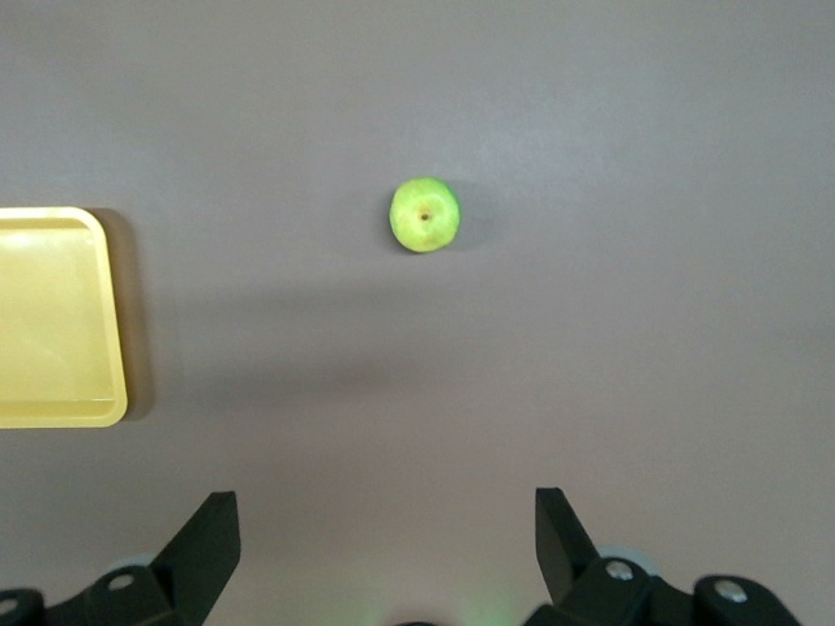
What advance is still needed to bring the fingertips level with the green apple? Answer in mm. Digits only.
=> 369
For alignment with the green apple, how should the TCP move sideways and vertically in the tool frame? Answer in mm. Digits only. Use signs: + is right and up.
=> [18, 119]
